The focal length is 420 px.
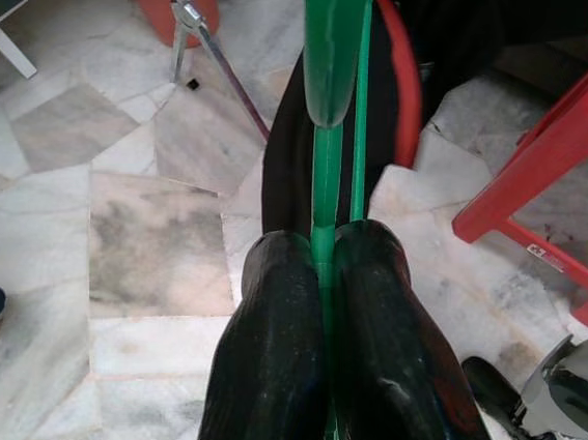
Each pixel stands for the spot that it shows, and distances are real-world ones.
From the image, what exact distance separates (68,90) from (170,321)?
717mm

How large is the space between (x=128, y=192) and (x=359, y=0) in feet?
3.340

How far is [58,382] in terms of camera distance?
82.9cm

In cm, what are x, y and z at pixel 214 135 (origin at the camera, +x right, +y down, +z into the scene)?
(-19.8, -21.1, 104.0)

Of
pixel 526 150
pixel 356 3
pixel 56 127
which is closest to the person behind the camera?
pixel 356 3

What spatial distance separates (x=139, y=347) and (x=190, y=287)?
156mm

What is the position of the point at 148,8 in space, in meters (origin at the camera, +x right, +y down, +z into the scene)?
(-0.369, -0.539, 1.059)

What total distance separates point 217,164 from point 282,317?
97.2cm

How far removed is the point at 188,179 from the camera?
99.3 centimetres

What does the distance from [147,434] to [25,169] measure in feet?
2.333

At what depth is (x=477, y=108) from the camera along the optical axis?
3.402 feet

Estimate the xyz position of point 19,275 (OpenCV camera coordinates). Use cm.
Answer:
(-61.6, 12.5, 92.5)

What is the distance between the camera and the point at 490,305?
839 mm

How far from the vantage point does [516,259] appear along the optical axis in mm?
876

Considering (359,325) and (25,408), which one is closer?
(359,325)

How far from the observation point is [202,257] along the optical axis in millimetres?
914

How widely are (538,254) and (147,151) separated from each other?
34.79 inches

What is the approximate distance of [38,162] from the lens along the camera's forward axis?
1042 millimetres

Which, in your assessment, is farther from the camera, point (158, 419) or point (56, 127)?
point (56, 127)

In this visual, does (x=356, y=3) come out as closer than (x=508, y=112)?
Yes

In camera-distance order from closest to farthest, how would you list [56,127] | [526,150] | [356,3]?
[356,3] < [526,150] < [56,127]

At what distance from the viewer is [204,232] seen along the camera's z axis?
3.075 feet

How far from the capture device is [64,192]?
3.288ft
